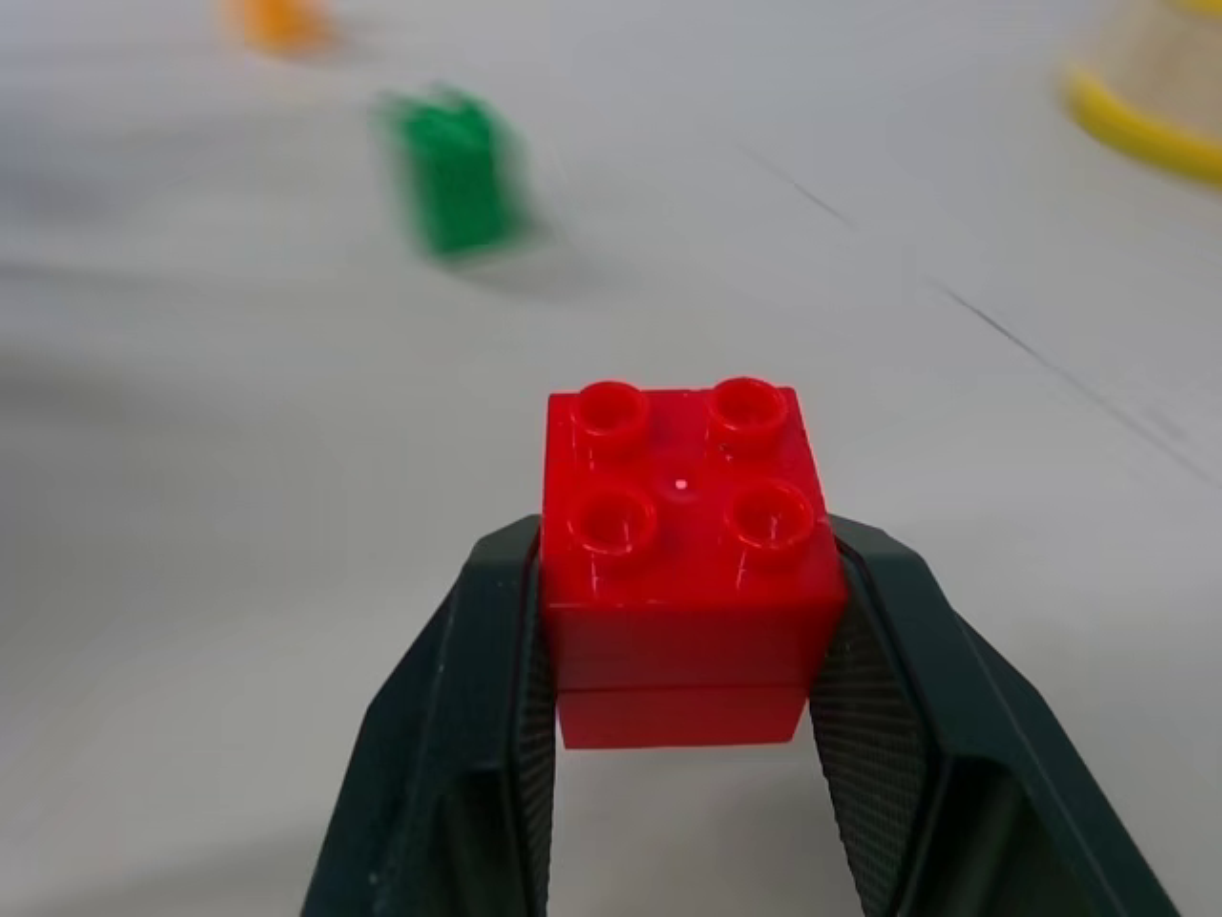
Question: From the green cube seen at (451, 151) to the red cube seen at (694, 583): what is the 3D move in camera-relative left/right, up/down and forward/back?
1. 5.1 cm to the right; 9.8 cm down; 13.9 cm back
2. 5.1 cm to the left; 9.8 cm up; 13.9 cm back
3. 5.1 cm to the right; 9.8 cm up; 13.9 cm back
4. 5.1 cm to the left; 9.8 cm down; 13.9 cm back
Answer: 1

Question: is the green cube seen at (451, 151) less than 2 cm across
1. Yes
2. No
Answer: 2

